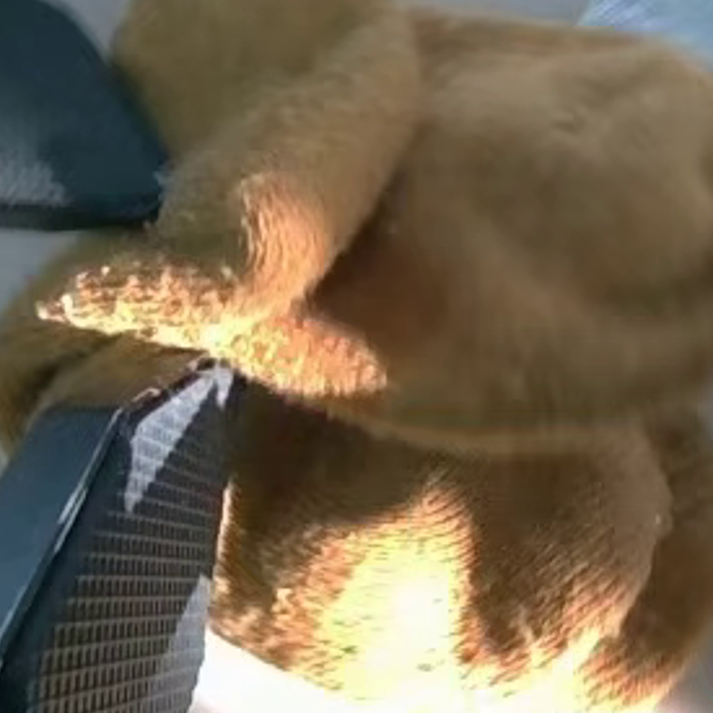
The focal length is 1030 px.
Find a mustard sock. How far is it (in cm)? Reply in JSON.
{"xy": [436, 327], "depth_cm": 9.1}
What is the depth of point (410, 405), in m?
0.09
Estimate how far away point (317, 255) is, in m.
0.09
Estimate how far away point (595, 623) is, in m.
0.11
